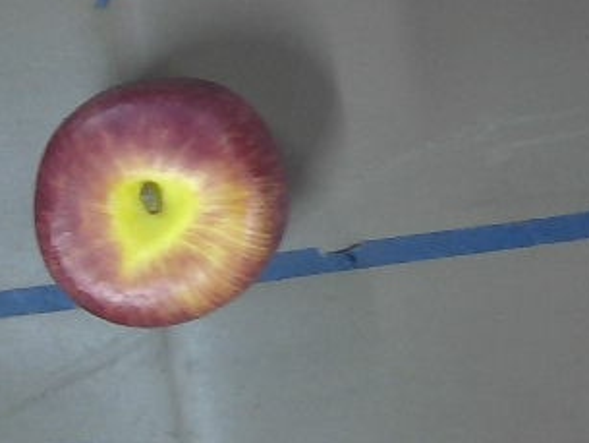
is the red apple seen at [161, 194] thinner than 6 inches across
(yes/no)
yes
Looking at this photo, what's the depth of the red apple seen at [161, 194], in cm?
25.1
